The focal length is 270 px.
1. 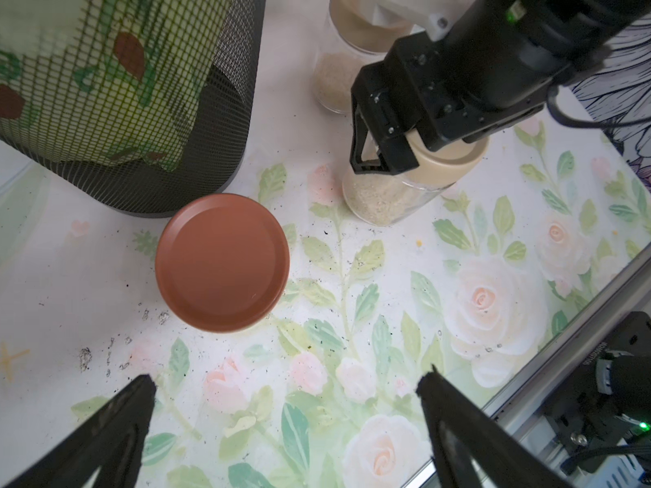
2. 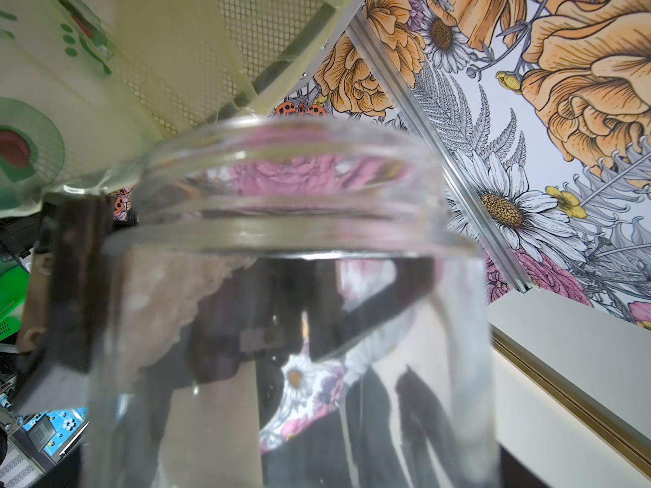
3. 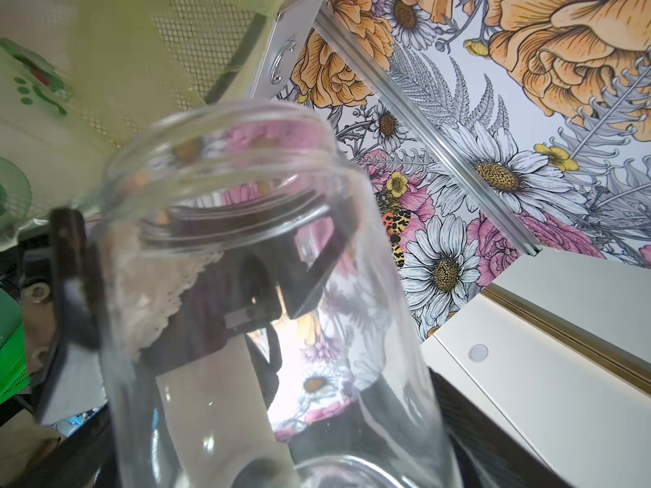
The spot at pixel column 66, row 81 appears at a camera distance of 141 millimeters.
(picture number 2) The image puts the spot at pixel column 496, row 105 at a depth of 525 millimeters.
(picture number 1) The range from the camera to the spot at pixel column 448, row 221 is 353 millimeters.
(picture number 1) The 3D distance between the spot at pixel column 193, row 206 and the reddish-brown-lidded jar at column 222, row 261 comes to 37 millimeters.
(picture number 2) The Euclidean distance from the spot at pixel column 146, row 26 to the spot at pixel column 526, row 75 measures 509 millimeters.
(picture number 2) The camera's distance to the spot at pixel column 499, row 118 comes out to 541 millimeters.
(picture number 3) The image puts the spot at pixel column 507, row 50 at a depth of 430 millimeters.
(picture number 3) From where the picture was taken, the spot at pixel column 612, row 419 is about 1620 millimeters away.
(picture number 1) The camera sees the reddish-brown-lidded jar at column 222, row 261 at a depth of 159 millimeters.
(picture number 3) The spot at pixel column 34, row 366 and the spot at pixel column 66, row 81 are 151 millimeters apart.
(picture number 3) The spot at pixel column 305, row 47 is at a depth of 705 millimeters.
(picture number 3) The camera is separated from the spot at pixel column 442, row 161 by 802 millimeters.
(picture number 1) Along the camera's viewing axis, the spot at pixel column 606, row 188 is 444 millimeters out.
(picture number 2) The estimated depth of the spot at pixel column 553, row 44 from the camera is 381 millimeters.
